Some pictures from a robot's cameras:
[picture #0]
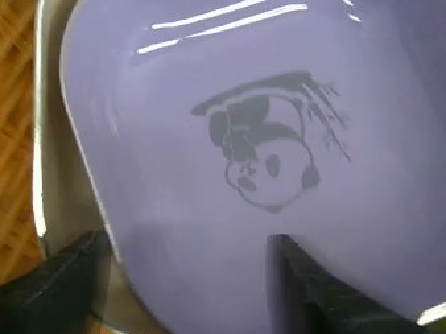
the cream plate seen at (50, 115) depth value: 15.0cm
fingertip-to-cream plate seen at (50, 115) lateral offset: left by 3.9cm
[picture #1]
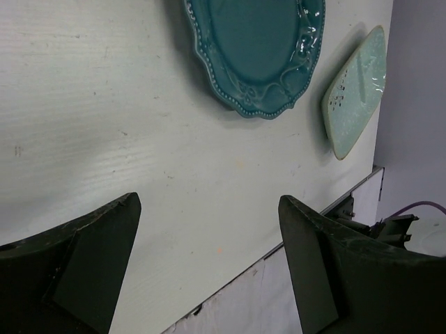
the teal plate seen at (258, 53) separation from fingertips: 18.7cm
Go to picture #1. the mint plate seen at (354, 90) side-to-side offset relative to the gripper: right by 23.0cm
